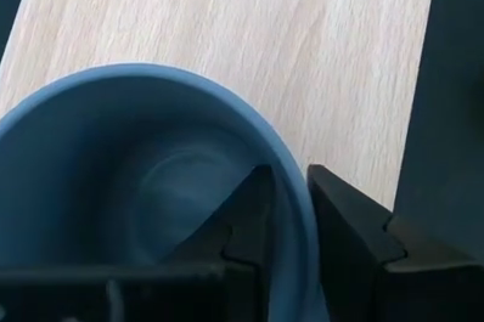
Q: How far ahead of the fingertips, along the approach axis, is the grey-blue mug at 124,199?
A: 31 mm.
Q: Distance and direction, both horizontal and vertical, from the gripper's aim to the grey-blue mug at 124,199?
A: Left 59 mm / down 24 mm.
